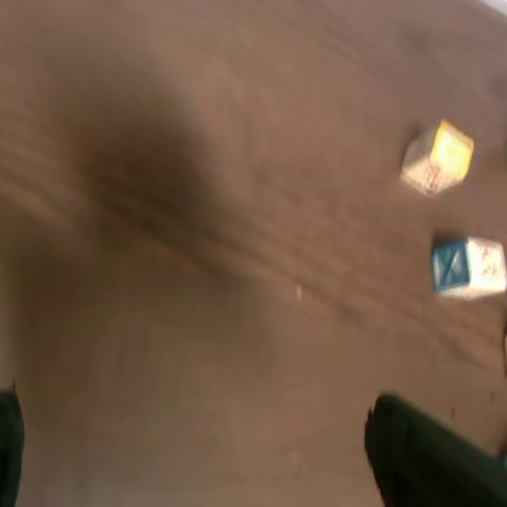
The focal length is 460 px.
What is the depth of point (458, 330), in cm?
30.4
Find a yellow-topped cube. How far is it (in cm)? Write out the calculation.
Position in the image: (438, 154)
Edges: (412, 142), (464, 176)
Size in the image = sqrt((464 - 412)^2 + (176 - 142)^2) = 62 px
Real size ≈ 4.2 cm
Depth = focal length * real size / size in the image = 460 * 4.2 / 62 = 31.2 cm
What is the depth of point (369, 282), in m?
0.290
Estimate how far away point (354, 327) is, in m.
0.277
